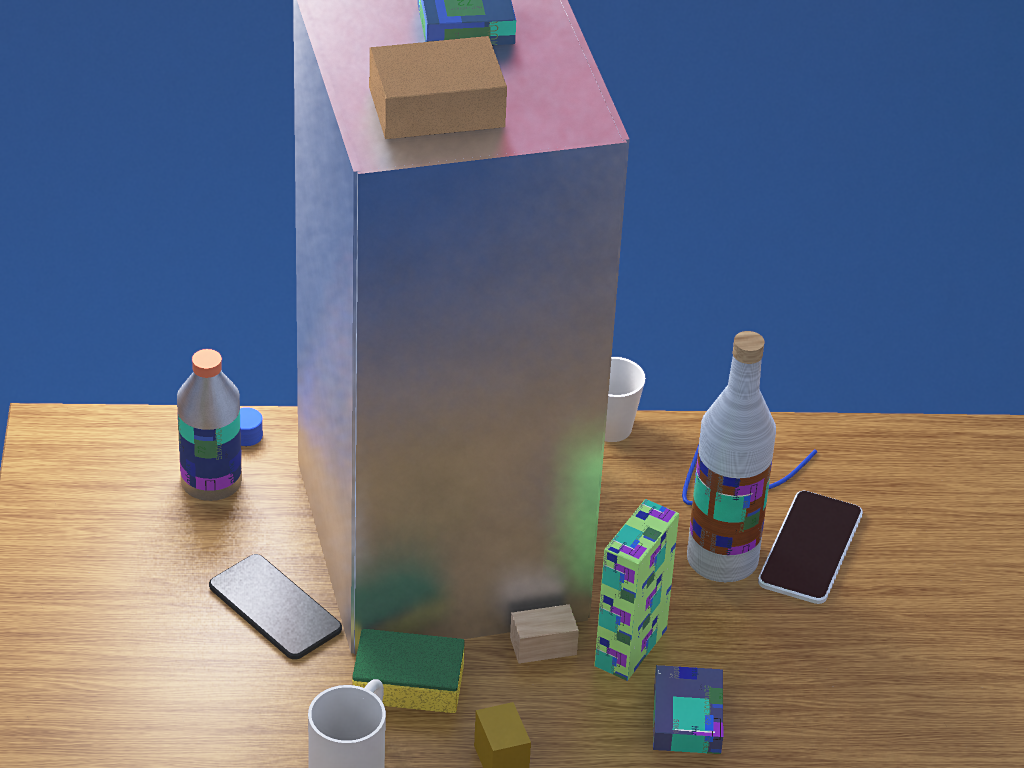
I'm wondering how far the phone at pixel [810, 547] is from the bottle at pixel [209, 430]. 0.64 metres
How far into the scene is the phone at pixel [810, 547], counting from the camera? 3.16 metres
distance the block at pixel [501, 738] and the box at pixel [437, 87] 0.65 metres
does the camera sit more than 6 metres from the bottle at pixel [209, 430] nope
